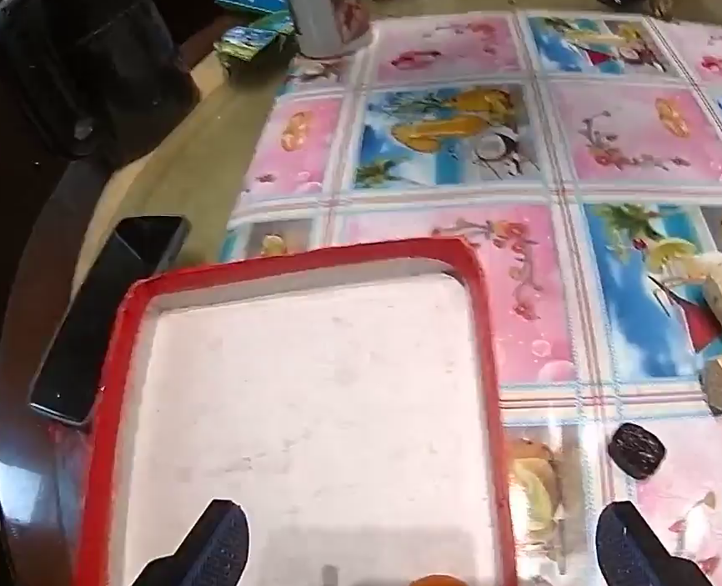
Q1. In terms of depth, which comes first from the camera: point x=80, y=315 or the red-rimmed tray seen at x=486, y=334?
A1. The red-rimmed tray seen at x=486, y=334.

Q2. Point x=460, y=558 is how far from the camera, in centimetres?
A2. The camera is 18.5 centimetres from point x=460, y=558.

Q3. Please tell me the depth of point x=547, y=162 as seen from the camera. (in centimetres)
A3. The camera is 31.6 centimetres from point x=547, y=162.

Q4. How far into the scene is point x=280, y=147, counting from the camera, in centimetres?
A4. Maybe 38.1 centimetres.

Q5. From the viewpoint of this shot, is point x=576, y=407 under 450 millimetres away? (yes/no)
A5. yes

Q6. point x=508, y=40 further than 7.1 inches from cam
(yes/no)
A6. yes

